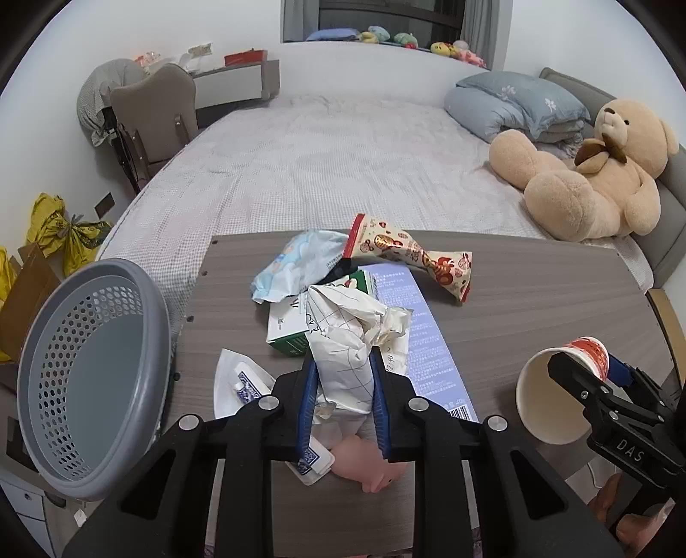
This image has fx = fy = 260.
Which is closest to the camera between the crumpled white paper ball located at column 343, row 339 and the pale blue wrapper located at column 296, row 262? crumpled white paper ball
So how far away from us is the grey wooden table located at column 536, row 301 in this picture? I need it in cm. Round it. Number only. 25
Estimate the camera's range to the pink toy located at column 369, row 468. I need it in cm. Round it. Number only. 12
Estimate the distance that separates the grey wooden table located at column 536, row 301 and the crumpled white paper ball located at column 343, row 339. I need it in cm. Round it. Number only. 26
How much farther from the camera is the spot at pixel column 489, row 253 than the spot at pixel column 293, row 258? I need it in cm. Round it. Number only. 9
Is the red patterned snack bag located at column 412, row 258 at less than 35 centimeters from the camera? Yes.
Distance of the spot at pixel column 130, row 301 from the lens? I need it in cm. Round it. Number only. 25
